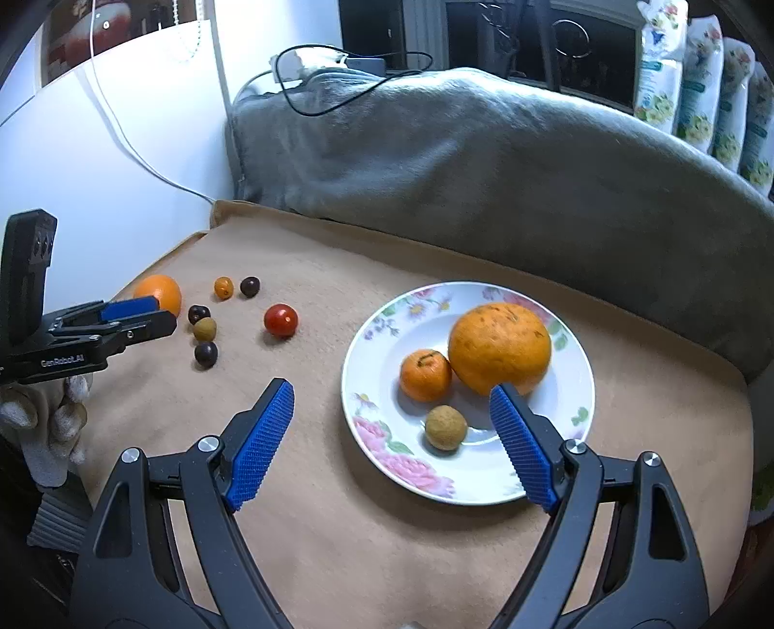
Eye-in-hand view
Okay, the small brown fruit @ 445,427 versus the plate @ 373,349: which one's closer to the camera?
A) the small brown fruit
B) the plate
A) the small brown fruit
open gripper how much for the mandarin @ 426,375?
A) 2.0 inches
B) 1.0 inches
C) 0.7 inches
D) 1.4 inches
D) 1.4 inches
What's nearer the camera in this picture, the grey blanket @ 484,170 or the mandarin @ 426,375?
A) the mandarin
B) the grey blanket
A) the mandarin
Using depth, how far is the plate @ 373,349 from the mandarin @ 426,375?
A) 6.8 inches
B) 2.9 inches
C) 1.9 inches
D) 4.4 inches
C) 1.9 inches
